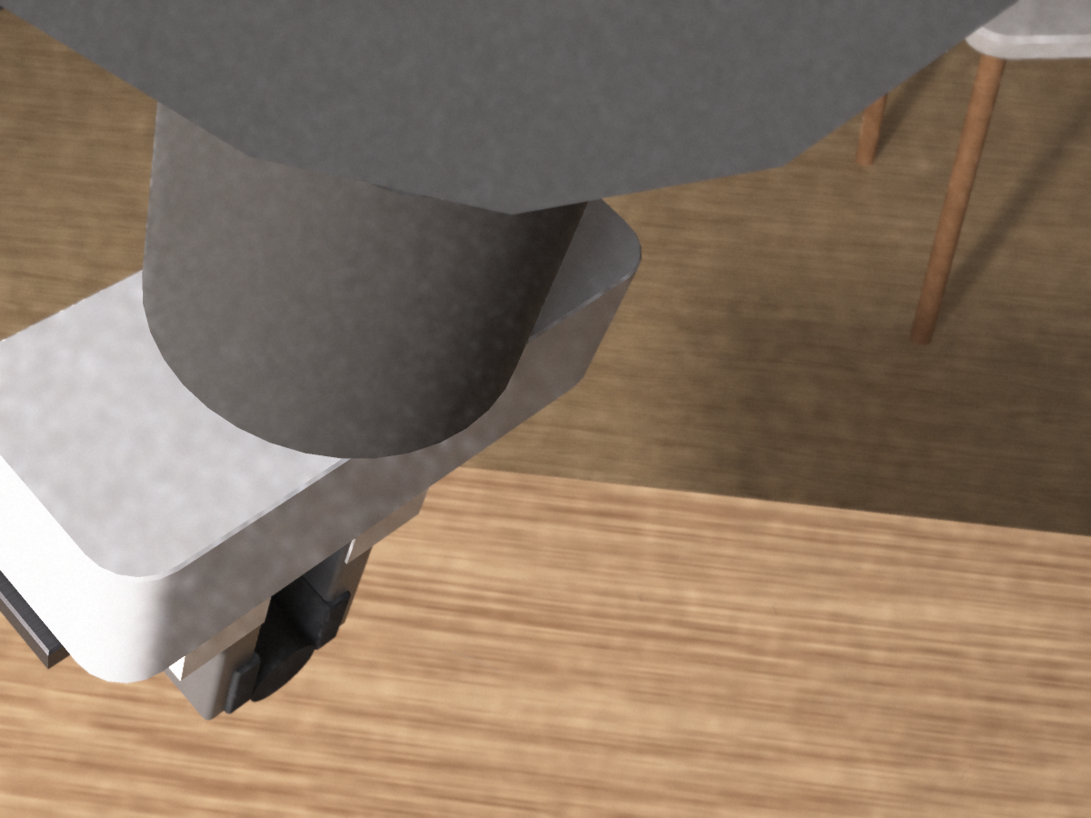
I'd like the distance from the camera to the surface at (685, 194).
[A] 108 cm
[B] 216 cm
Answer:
B
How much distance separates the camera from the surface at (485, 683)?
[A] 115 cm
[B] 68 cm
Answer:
B
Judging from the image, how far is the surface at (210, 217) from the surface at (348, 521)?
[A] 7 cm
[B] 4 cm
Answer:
A
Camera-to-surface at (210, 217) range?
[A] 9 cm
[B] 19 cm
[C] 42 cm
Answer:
B
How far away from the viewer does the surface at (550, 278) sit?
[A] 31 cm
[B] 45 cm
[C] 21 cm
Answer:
C
